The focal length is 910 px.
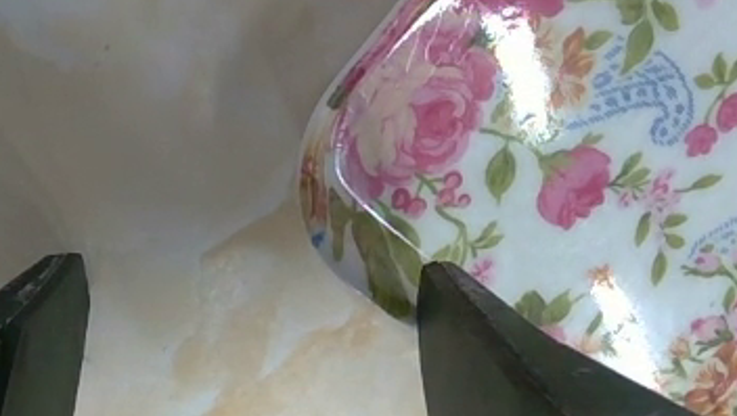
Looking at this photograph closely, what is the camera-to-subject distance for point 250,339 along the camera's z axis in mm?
164

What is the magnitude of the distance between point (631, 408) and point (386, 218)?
75 mm

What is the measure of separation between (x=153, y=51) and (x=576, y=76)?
7.4 cm

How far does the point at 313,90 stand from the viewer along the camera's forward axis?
5.86 inches

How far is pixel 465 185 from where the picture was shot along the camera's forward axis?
0.540ft

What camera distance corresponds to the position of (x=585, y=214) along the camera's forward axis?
0.576 ft

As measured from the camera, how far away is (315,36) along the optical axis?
5.72 inches

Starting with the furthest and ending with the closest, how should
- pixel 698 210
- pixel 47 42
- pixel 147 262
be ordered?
pixel 698 210 > pixel 147 262 > pixel 47 42

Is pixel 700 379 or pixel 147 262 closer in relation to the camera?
pixel 147 262

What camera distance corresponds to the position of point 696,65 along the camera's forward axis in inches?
6.70

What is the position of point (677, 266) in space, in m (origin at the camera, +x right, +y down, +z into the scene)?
(0.060, 0.011, 0.188)

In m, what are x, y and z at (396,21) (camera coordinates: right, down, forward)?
(0.004, -0.030, 0.148)

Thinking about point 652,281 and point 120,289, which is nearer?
point 120,289

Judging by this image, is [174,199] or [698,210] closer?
[174,199]

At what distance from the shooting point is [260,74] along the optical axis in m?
0.144

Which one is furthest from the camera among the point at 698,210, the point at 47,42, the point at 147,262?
the point at 698,210

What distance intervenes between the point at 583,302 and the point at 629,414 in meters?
0.096

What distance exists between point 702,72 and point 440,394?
0.081m

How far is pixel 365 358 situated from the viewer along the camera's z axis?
175 mm

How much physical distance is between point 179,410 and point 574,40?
0.096m

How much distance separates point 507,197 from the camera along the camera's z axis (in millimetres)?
169

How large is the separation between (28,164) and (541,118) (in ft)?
0.289

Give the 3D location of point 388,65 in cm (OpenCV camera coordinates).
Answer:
(0.3, -2.4, 15.0)
